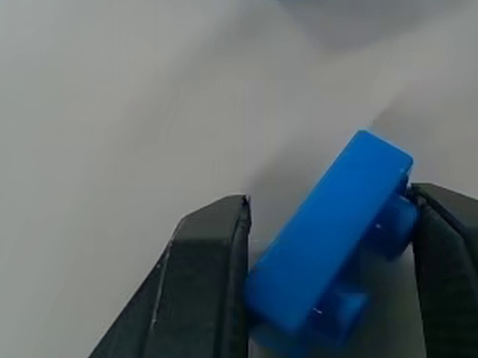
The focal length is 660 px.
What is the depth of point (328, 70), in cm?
13.1
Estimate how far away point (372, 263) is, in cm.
10.3
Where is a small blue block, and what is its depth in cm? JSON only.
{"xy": [327, 245], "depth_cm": 8.9}
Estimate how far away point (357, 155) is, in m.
0.10
